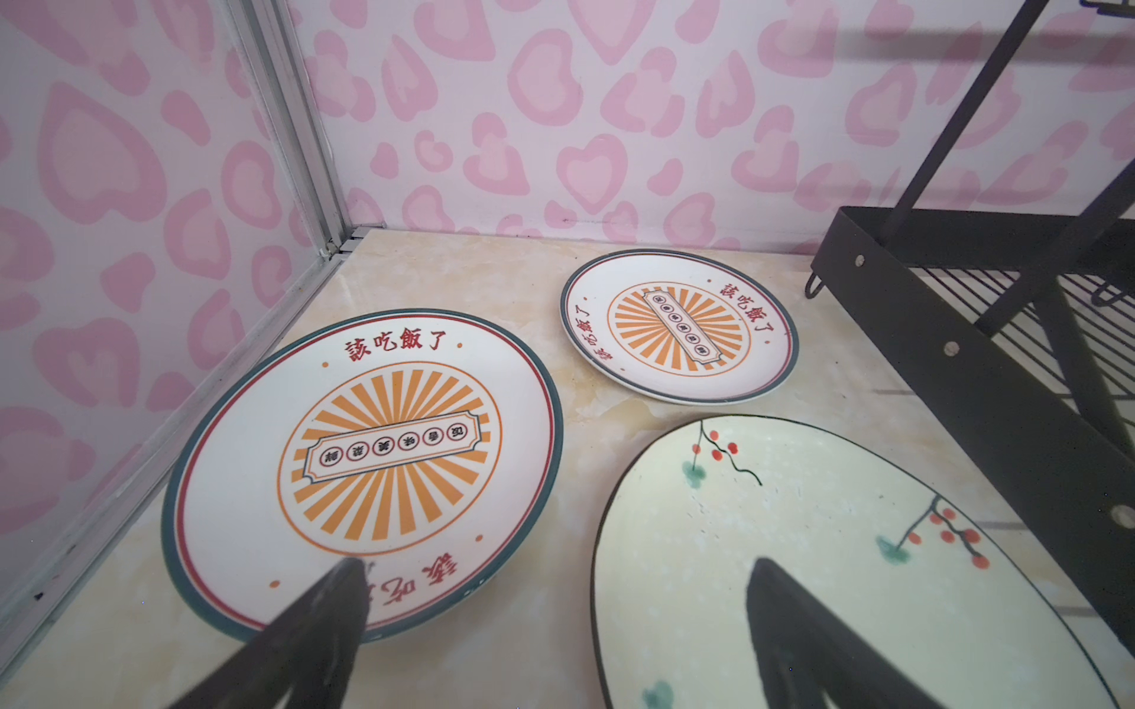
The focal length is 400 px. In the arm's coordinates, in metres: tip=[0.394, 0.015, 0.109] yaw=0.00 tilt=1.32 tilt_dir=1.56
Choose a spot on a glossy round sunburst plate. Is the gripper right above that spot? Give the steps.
Glossy round sunburst plate: at (362, 467)
Where the gripper would land: (538, 692)
Gap right in the image ≈ -0.099 m
Gap up in the image ≈ 0.093 m
Image right, in the arm's axes = (cos(yaw), sin(yaw)) = (cos(0.00), sin(0.00)) = (1.000, 0.000)
Image up, in the arm's axes = (-sin(yaw), cos(yaw)) = (0.000, 1.000)
Move = gap right · image right + gap up · image up = -0.099 · (1.000, 0.000) + 0.093 · (0.000, 1.000) = (-0.099, 0.093) m
Target = tip + move = (0.394, 0.015) + (-0.099, 0.093) = (0.295, 0.108) m
Length of the move = √((-0.099)² + 0.093²) = 0.136 m
Lined up (within 0.02 m)? 0.136 ≥ 0.02, so no
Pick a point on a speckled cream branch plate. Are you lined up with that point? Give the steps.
Speckled cream branch plate: at (798, 553)
Where the gripper would land: (538, 692)
Gap right in the image ≈ 0.129 m
Gap up in the image ≈ 0.049 m
Image right, in the arm's axes = (cos(yaw), sin(yaw)) = (cos(0.00), sin(0.00)) = (1.000, 0.000)
Image up, in the arm's axes = (-sin(yaw), cos(yaw)) = (0.000, 1.000)
Move = gap right · image right + gap up · image up = 0.129 · (1.000, 0.000) + 0.049 · (0.000, 1.000) = (0.129, 0.049) m
Target = tip + move = (0.394, 0.015) + (0.129, 0.049) = (0.523, 0.064) m
Length of the move = √(0.129² + 0.049²) = 0.138 m
Lined up (within 0.02 m)? 0.138 ≥ 0.02, so no
